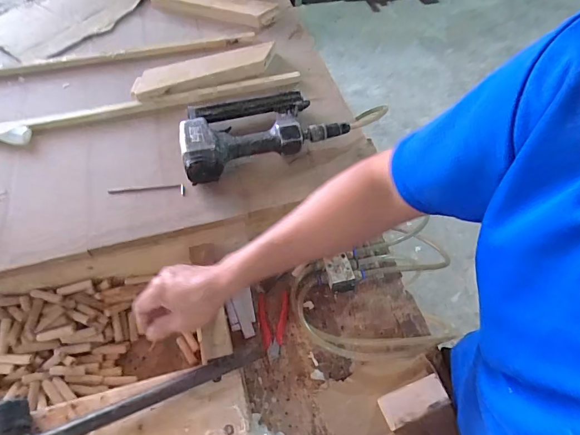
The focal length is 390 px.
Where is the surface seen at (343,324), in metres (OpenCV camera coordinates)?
(0.085, 0.170, 0.618)

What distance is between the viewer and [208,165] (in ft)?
1.922

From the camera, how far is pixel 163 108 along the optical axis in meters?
0.723

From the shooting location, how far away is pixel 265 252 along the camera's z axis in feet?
1.481

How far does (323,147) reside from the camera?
2.190 feet

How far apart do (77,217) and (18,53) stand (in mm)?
521

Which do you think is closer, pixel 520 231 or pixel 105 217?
pixel 520 231

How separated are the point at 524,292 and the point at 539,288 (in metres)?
0.017

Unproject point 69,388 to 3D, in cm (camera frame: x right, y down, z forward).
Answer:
(-30.6, 23.7, 53.8)

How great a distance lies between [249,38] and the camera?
0.841 m

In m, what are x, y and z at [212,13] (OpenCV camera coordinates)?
(-0.180, -0.474, 0.902)

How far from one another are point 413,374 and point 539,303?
0.353 m

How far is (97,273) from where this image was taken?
601mm

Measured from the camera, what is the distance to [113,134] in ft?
2.295

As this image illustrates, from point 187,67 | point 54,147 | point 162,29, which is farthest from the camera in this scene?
point 162,29

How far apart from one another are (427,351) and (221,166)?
16.41 inches

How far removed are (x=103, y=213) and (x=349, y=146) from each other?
0.415m

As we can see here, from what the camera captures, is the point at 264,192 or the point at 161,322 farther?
the point at 264,192

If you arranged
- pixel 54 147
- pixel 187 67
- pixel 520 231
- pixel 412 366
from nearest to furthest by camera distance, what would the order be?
pixel 520 231, pixel 412 366, pixel 54 147, pixel 187 67

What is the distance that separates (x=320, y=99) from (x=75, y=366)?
1.979ft

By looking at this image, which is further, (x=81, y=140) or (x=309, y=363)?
(x=81, y=140)

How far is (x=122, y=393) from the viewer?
0.497m

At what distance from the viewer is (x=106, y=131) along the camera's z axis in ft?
2.311
